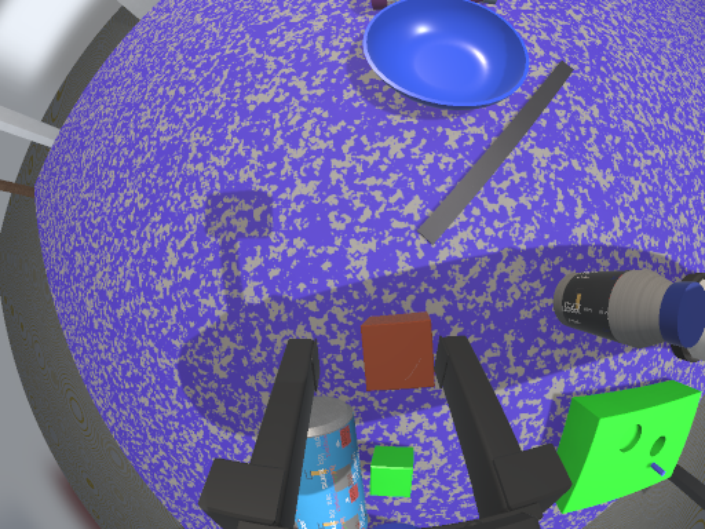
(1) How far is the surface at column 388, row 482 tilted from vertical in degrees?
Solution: 90°
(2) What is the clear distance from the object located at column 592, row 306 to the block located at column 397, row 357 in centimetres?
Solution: 10.2 cm
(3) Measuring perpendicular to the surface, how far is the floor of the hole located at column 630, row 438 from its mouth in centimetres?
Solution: 0.6 cm
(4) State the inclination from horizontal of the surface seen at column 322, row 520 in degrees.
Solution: 16°
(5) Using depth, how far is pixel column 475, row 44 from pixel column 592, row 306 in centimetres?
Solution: 23.8 cm
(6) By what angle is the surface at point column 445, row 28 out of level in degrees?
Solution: 37°
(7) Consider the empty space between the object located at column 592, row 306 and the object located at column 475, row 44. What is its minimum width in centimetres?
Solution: 13.6 cm
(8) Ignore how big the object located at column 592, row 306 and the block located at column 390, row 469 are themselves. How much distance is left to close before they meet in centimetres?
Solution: 15.4 cm
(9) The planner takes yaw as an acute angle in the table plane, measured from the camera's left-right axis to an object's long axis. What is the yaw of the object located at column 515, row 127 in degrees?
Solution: 47°
